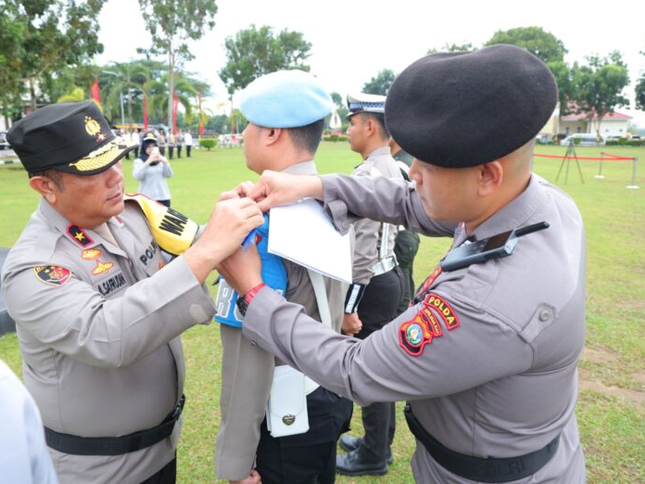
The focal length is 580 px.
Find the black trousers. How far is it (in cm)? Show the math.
Position in the image: (374, 321)
Edges: (376, 460), (384, 273)
Apparent size = sqrt((384 - 376)^2 + (460 - 273)^2) = 187 px
Actual size: about 85.5 cm
Depth = focal length * actual size / apparent size = 580 * 85.5 / 187 = 265.2 cm
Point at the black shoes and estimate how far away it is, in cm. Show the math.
Position in the image: (359, 465)
Edges: (337, 462), (387, 470)
Apparent size = sqrt((387 - 337)^2 + (470 - 462)^2) = 51 px
Actual size: about 21.6 cm
Depth = focal length * actual size / apparent size = 580 * 21.6 / 51 = 245.6 cm
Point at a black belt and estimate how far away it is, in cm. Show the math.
Position in the image: (118, 441)
Edges: (49, 447), (173, 426)
Apparent size = sqrt((173 - 49)^2 + (447 - 426)^2) = 126 px
Actual size: about 34.1 cm
Depth = focal length * actual size / apparent size = 580 * 34.1 / 126 = 157.0 cm
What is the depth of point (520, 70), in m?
1.12
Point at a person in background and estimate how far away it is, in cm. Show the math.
Position in the image: (370, 283)
Edges: (370, 472), (373, 96)
Apparent size = sqrt((373 - 370)^2 + (472 - 96)^2) = 376 px
Actual size: about 171.0 cm
Depth = focal length * actual size / apparent size = 580 * 171.0 / 376 = 263.8 cm
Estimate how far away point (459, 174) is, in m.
1.19
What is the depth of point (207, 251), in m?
1.36
